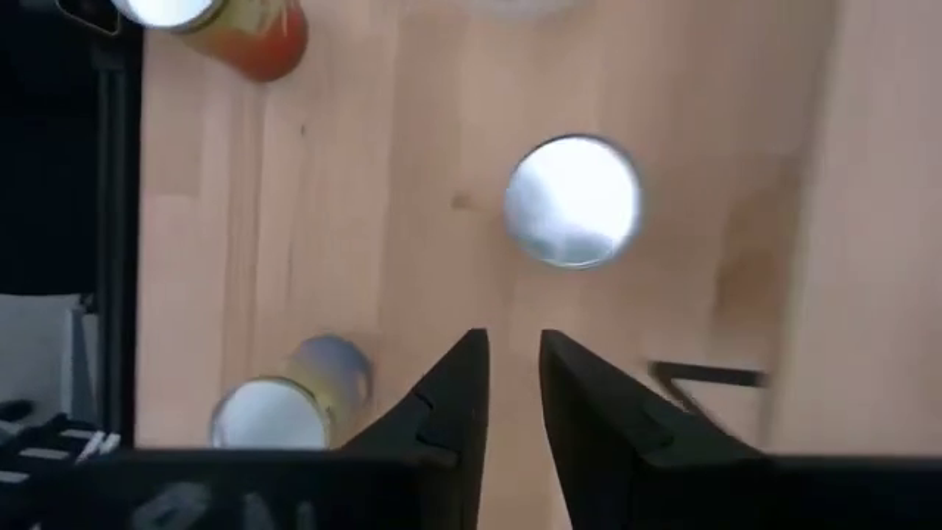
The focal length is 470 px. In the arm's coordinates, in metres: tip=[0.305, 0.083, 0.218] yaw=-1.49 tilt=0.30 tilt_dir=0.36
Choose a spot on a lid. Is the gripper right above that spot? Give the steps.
Lid: at (573, 199)
Where the gripper would land: (511, 268)
Gap right in the image: about 0.029 m
Gap up in the image: about 0.042 m
Image right, in the arm's axes = (cos(yaw), sin(yaw)) = (cos(-1.49), sin(-1.49)) = (0.081, -0.997)
Image up, in the arm's axes = (-sin(yaw), cos(yaw)) = (0.997, 0.081)
Move = gap right * image right + gap up * image up = 0.029 * (0.081, -0.997) + 0.042 * (0.997, 0.081) = (0.044, -0.026) m
Goal = tip + move = (0.305, 0.083) + (0.044, -0.026) = (0.349, 0.057) m
Length of the move = sqrt(0.044^2 + (-0.026)^2) = 0.051 m
Lined up (within 0.02 m)? 0.051 >= 0.02, so no
